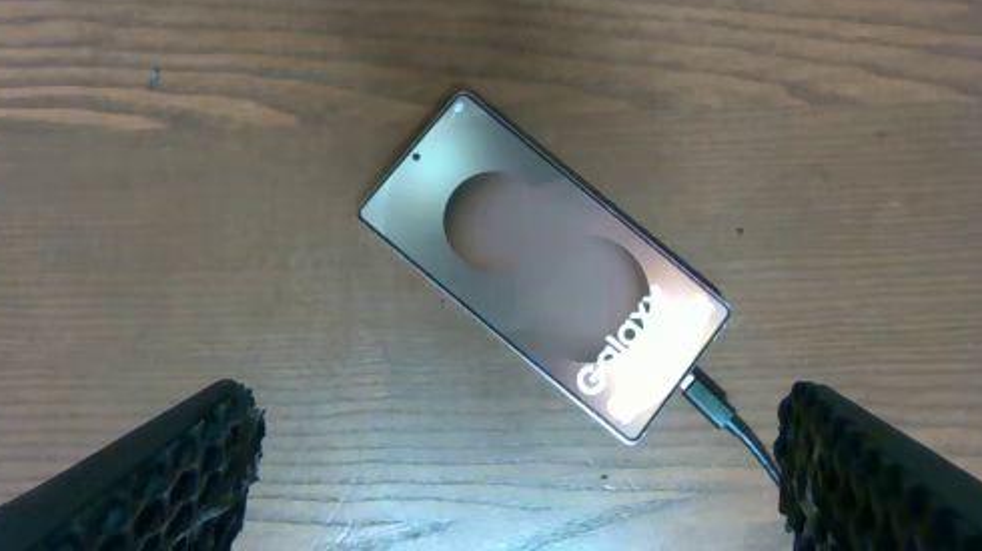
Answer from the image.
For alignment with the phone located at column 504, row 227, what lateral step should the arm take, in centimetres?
Left: 1 centimetre
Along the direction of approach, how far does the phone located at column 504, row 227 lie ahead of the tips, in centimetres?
19 centimetres
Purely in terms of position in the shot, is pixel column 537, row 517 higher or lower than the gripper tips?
Lower
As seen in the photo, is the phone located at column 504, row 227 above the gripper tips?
Yes
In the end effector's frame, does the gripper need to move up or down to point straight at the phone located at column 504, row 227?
Down
